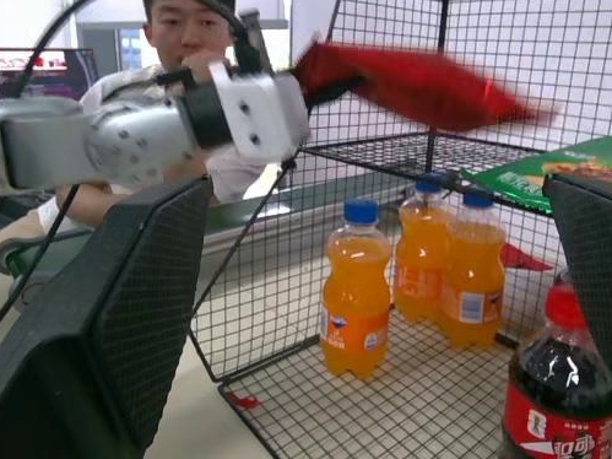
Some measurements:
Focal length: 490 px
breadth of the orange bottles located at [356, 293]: 57mm.
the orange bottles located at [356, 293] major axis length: 157mm.
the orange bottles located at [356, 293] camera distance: 413mm.
